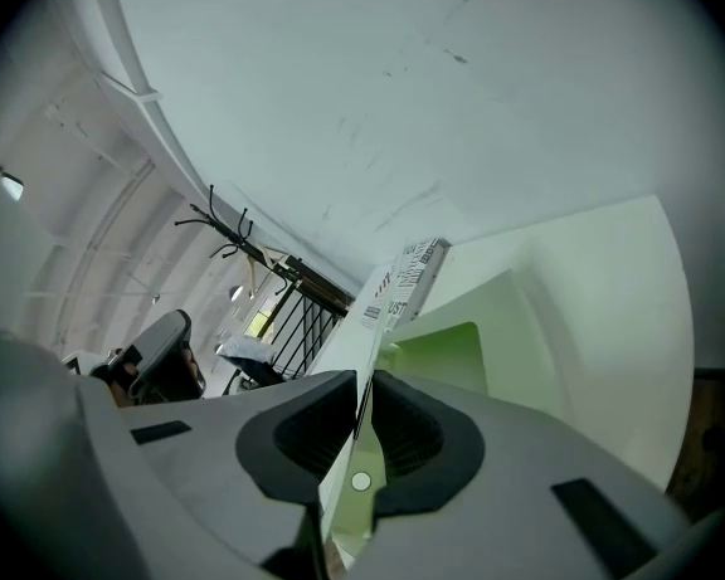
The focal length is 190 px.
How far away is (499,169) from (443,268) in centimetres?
22.3

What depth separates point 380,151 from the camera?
0.992 feet

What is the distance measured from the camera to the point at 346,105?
240 millimetres

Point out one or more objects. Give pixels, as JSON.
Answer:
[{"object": "round snap", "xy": [361, 482]}]

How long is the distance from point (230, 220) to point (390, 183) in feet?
8.246

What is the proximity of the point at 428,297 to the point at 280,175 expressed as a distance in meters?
0.599

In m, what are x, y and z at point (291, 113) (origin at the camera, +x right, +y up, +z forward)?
(-0.153, 0.372, 0.299)

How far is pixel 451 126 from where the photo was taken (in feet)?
0.657

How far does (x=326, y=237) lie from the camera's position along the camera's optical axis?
0.831 m

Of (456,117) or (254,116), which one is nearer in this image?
(456,117)

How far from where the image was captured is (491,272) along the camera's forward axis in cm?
28.4

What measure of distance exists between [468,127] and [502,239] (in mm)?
199

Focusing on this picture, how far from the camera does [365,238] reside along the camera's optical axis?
25.26 inches

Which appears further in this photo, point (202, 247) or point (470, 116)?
point (202, 247)

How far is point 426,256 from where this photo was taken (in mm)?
421

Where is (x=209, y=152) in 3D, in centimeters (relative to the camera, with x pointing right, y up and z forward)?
(-73.6, 64.3, 63.6)

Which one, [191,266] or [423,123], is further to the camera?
[191,266]

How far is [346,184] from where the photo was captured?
1.432 feet
